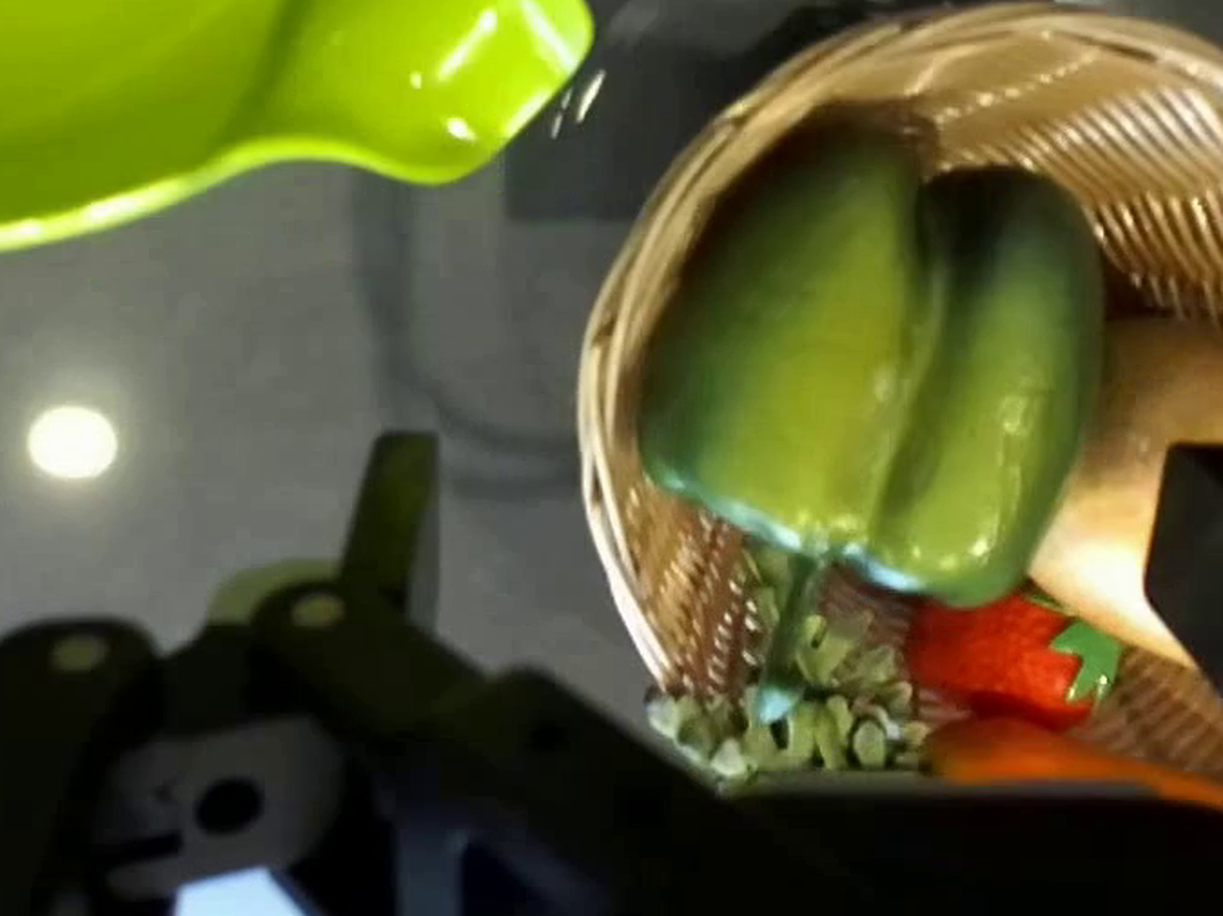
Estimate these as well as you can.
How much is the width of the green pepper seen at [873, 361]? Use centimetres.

approximately 7.5 cm

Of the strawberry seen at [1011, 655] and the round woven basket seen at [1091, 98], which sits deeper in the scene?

the strawberry

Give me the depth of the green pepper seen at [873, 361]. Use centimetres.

approximately 22.6 cm

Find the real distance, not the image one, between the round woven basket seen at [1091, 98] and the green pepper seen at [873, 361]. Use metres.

approximately 0.069 m

